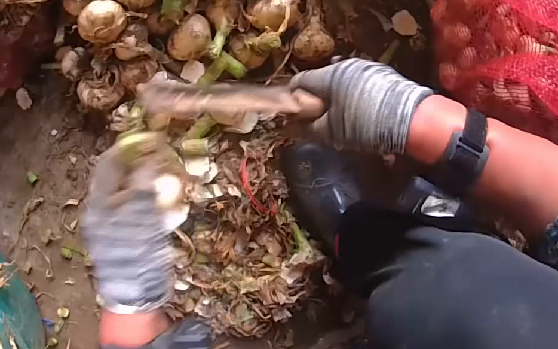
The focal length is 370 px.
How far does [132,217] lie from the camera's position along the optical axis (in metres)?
0.255

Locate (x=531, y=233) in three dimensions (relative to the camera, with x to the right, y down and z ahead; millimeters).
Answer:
(221, 51, 262)

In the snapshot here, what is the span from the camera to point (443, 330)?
190 mm

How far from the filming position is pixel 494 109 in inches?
14.42

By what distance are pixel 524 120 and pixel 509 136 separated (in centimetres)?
14.0

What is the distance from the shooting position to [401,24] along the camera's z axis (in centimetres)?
49.5

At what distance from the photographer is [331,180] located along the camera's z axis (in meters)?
0.510

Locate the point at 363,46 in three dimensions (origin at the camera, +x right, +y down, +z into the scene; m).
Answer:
(0.124, -0.183, 0.501)

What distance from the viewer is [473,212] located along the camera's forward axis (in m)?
0.290

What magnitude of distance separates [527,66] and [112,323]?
47.6cm

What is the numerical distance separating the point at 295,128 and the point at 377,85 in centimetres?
9.0

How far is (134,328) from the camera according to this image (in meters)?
0.264

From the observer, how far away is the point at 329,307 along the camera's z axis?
597mm

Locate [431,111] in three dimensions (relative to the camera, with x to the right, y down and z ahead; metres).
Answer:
(0.126, -0.051, 0.282)

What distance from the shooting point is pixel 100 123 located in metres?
0.490
